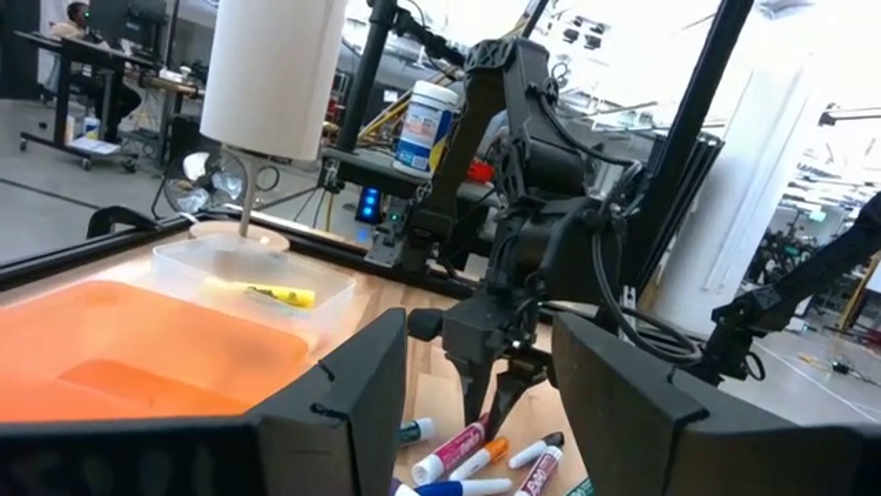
Q: From the jaws, how far left or right is the white-capped orange marker at pixel x=487, y=455? Roughly is fine.
A: 2 centimeters right
Q: Sideways distance, fingertips to the red marker at pixel x=548, y=462? Roughly is fine.
A: 7 centimeters right
Q: Quick one: lateral offset from the jaws to the orange bin at pixel x=117, y=352? Roughly is fine.
A: 28 centimeters left
Q: would 50 centimeters of forward travel leave the gripper short of the orange bin at pixel x=117, y=352
(Y/N)
A: N
Q: To have my jaws aim straight at the white-capped orange marker at pixel x=487, y=455, which way in my camera view: up or down?
A: down
